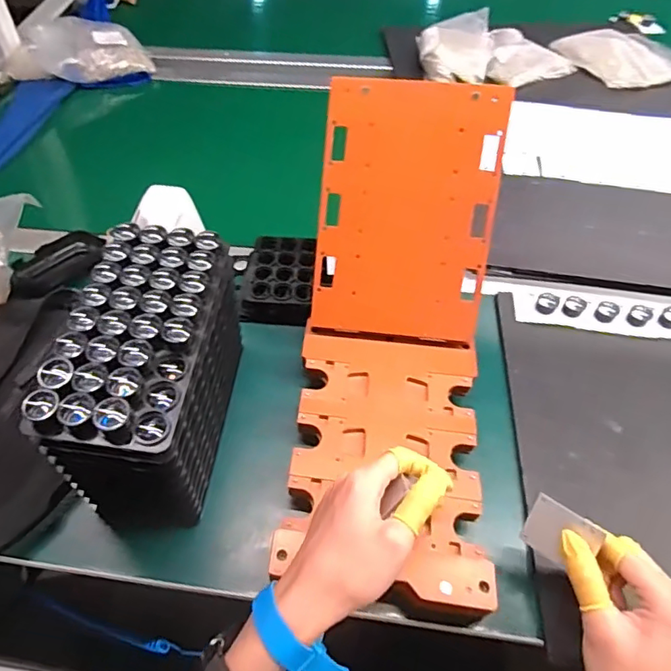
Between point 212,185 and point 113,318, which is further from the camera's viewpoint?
point 212,185

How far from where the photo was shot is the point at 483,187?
0.480m

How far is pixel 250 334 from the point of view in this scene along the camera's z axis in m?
0.551

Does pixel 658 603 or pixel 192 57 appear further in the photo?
pixel 192 57

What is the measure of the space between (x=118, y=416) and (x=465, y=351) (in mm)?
336

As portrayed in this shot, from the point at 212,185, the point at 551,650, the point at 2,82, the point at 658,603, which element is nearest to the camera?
the point at 658,603

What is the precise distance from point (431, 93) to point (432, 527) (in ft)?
1.216

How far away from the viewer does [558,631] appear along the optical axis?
0.408 meters

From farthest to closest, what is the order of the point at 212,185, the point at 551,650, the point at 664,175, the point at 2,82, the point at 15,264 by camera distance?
1. the point at 212,185
2. the point at 2,82
3. the point at 664,175
4. the point at 15,264
5. the point at 551,650

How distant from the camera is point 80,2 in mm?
1071

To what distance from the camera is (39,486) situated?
0.430 meters

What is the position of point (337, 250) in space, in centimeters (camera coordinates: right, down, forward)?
(-0.2, -8.4, 49.9)

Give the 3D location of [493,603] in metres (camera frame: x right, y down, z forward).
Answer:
(0.112, 0.195, 0.398)

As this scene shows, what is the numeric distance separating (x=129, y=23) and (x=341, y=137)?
0.922 m

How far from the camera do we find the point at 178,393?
1.132 feet

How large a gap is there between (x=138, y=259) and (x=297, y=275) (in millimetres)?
206

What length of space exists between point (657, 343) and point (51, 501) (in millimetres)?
613

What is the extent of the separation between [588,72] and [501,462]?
72.2 cm

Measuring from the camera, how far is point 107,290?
14.70 inches

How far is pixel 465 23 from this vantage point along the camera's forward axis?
90.0 centimetres

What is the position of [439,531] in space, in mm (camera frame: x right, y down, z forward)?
(79, 155, 427)

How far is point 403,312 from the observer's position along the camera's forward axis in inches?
20.21

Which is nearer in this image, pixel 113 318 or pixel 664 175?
pixel 113 318
